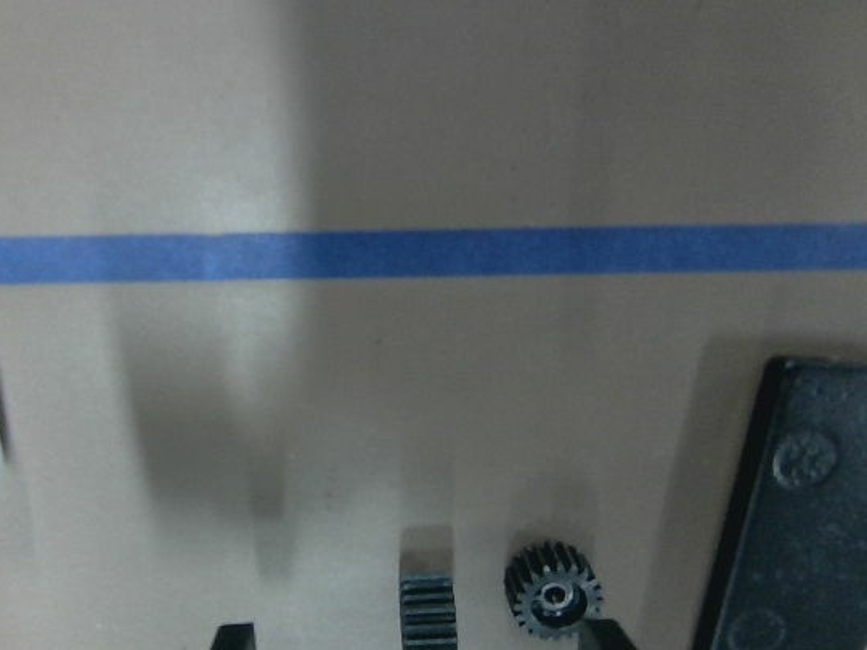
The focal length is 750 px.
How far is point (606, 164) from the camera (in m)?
0.157
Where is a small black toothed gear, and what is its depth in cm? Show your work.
Position in the image: (551, 585)
Opposite edges: (542, 545), (564, 635)
Apparent size = √((564 - 542)² + (635 - 545)²) = 93 px
Real size ≈ 2.3 cm
Distance from the camera = focal length × real size / apparent size = 750 × 2.3 / 93 = 18.5 cm
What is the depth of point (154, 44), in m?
0.148
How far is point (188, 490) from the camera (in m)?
0.181
